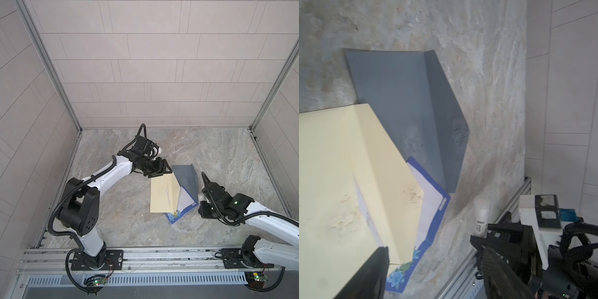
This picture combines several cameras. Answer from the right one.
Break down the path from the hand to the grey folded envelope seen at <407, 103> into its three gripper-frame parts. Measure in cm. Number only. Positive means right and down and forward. -3.8, -4.8, 18.1
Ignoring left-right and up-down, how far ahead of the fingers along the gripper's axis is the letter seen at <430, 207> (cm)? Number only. 16.3
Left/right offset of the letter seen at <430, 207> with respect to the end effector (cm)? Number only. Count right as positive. -0.8
